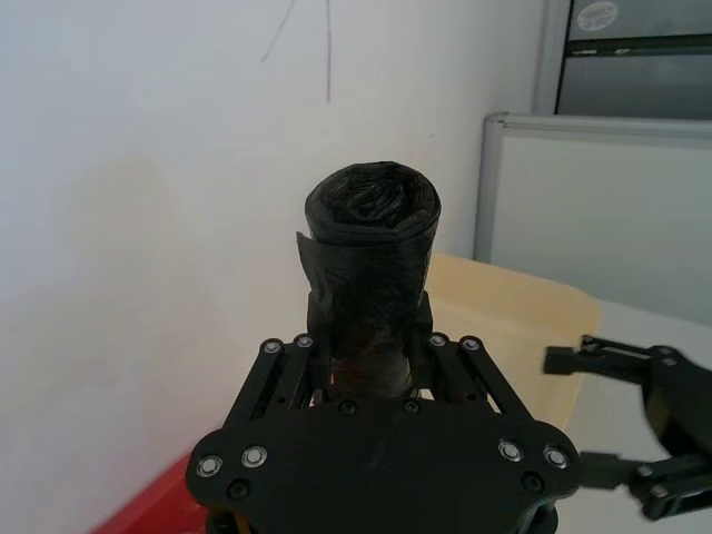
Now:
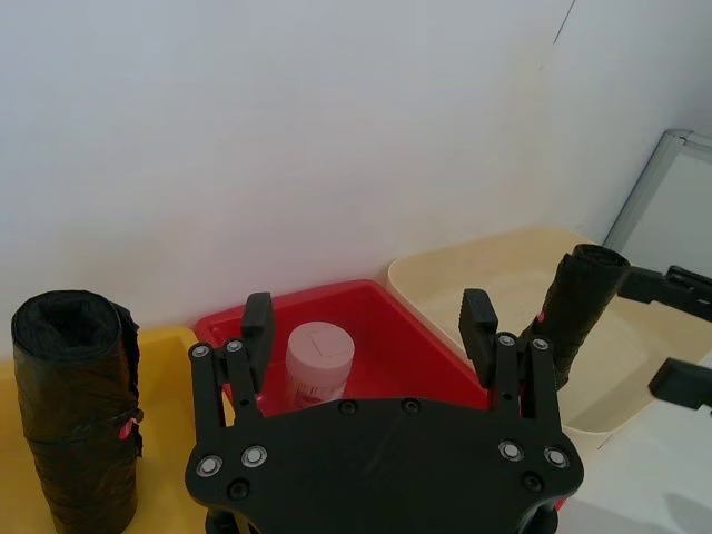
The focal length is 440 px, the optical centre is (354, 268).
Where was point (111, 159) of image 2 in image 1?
out of view
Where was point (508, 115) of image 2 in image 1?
[314, 181]
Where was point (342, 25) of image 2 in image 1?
[31, 199]
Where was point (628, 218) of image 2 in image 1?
[484, 204]
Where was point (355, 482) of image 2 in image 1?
on the gripper
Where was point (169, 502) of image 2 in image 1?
out of view
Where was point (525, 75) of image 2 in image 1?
[312, 139]
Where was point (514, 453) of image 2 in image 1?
on the gripper
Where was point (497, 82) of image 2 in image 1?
[283, 160]
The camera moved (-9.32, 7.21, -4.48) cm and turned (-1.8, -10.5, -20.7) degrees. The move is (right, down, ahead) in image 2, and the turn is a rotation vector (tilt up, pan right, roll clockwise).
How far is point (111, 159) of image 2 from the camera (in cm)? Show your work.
In image 1: out of view, so can't triangulate
Estimated depth ~ 24.9 cm
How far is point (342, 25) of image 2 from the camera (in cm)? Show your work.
In image 1: (31, 199)
Lens distortion: small
Without the rotation = (31, 199) rotated by (1.8, 10.5, 20.7) degrees = (180, 106)
Shift in x = 180 - 342 = -162 px
Pixels from centre = 180 - 354 = -174 px
Depth = (focal length * move right - pixels from centre * move ahead) / shift = (440 * (-9.32) - (-174) * (-4.48)) / (-162) = (-4100.8 - 779.52) / (-162) = -4880.32 / (-162) = 30.1 cm
